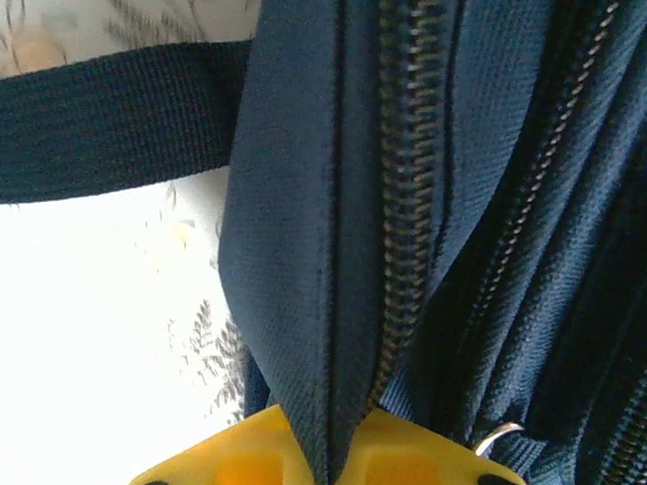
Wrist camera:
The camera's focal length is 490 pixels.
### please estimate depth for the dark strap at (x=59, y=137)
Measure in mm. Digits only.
104

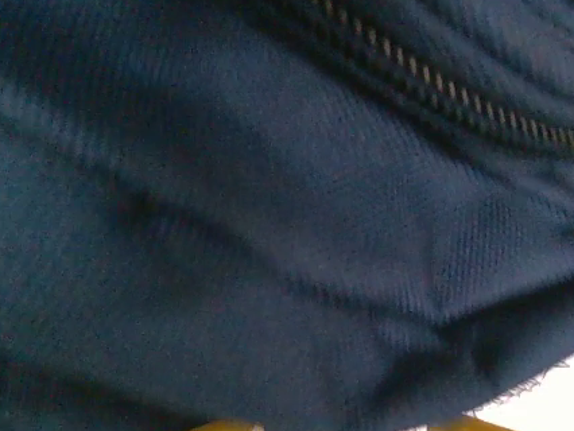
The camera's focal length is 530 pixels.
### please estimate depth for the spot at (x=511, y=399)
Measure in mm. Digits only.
164

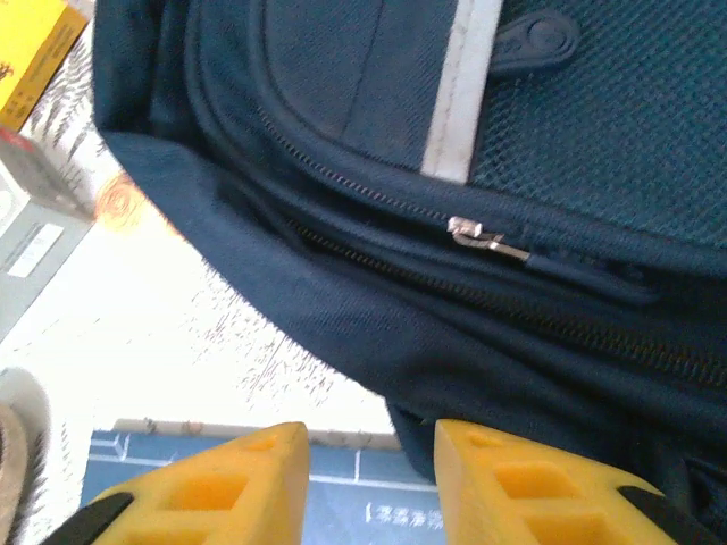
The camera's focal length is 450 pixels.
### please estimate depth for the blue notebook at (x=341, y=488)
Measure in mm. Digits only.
140

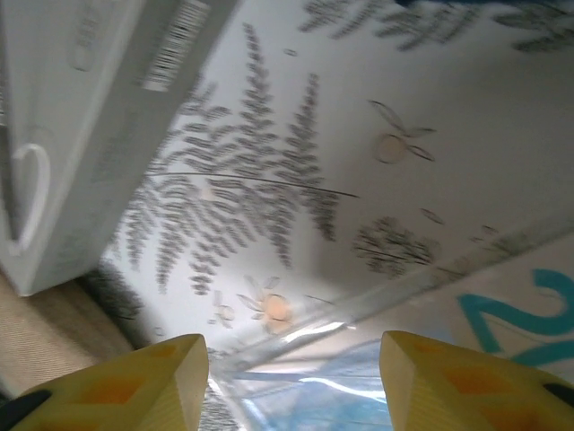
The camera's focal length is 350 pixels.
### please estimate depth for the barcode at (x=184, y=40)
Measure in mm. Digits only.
104

